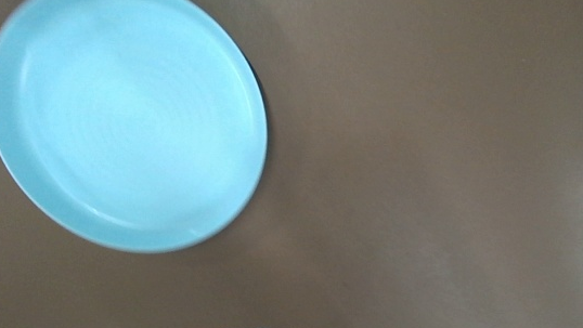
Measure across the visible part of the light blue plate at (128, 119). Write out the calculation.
Real size ≈ 18.4 cm
Edges: (35, 203), (216, 22)
Size in pixels = sqrt((216 - 35)^2 + (203 - 22)^2) = 256 px
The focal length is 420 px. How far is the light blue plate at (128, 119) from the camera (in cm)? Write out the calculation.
Depth = focal length * real size / size in pixels = 420 * 18.4 / 256 = 30.2 cm
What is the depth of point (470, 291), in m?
0.38
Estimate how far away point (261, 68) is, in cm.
29.9
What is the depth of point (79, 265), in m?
0.34
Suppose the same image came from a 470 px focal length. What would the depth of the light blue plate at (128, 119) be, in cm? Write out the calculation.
Depth = focal length * real size / size in pixels = 470 * 18.4 / 256 = 33.8 cm
